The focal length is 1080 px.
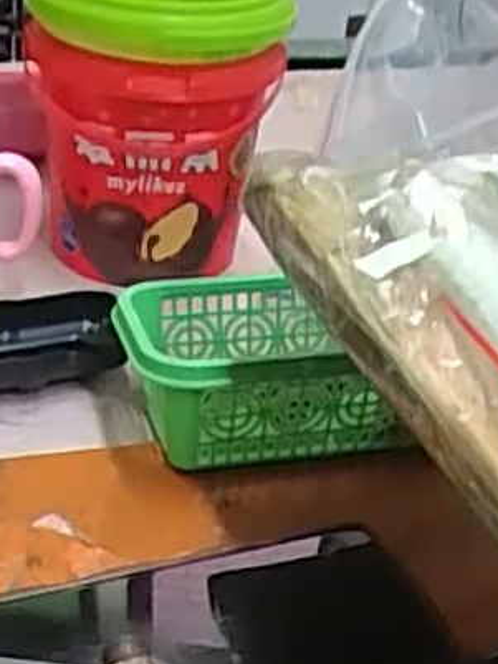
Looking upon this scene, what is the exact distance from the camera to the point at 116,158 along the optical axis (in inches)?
21.95

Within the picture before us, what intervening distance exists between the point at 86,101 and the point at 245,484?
0.22m

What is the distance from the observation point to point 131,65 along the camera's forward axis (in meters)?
0.53

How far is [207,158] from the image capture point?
0.57m

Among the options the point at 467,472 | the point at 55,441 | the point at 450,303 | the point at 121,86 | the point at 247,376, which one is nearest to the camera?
the point at 467,472

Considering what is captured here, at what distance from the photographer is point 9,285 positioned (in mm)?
600

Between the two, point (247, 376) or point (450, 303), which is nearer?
point (450, 303)

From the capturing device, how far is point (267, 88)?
0.56 meters

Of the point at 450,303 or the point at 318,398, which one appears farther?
the point at 318,398

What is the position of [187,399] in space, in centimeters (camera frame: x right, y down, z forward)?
(-2.5, 2.7, 43.3)

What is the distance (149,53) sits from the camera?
531 millimetres

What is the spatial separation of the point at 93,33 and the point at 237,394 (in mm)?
198

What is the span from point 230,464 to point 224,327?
7.8 centimetres

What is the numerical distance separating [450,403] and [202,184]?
12.33 inches

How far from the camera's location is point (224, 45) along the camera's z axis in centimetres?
53.8

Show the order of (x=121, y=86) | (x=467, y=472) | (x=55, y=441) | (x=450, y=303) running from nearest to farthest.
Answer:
(x=467, y=472), (x=450, y=303), (x=55, y=441), (x=121, y=86)

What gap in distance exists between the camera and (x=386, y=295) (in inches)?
13.01

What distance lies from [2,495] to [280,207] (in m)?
0.16

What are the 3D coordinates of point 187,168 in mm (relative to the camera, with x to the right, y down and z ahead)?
(-32, -83, 566)

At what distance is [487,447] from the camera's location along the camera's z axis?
271 millimetres

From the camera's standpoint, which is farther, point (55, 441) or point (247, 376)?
point (55, 441)

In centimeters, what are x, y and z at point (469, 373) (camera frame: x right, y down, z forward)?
(5.9, 1.1, 29.5)

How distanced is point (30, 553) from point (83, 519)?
0.03m
